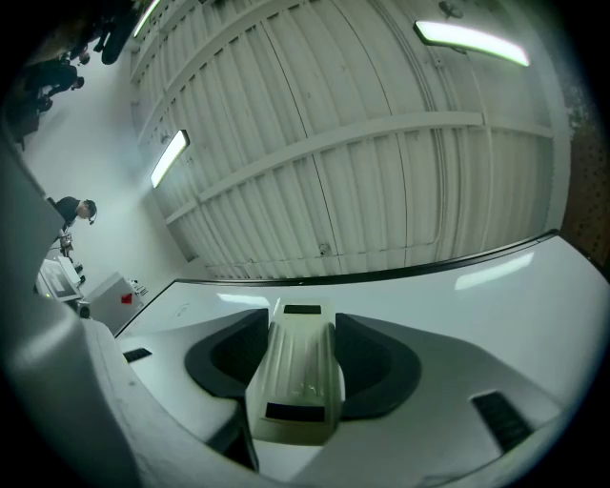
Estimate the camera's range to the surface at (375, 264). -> 147.2 centimetres.
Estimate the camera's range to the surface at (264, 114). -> 103.5 centimetres.
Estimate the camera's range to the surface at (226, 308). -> 24.7 centimetres.
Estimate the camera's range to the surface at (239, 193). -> 153.4 centimetres.
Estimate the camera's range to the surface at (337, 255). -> 155.2 centimetres.
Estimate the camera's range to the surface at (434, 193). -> 95.8 centimetres.
